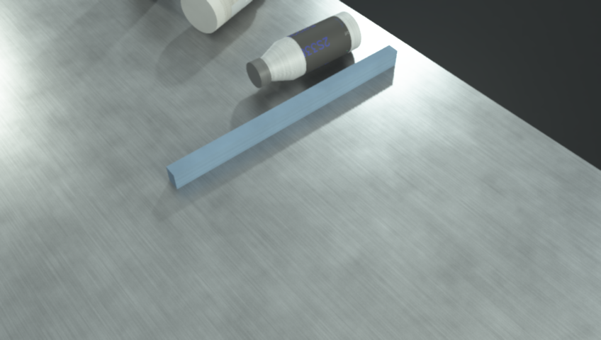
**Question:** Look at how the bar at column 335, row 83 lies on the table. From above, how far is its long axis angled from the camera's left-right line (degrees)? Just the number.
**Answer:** 39

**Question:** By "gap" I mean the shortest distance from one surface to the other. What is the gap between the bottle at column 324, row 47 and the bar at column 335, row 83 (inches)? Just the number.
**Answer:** 0.9

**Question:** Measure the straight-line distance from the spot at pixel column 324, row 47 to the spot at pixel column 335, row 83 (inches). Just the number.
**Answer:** 1.8

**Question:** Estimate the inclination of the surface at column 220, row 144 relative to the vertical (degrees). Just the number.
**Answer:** 89

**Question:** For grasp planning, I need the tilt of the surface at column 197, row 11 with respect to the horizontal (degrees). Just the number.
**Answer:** 90

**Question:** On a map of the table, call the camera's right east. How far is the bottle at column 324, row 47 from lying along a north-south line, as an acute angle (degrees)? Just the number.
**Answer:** 53

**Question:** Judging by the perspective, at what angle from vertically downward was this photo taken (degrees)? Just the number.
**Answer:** 40

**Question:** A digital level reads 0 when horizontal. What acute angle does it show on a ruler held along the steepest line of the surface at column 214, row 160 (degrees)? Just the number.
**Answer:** 90

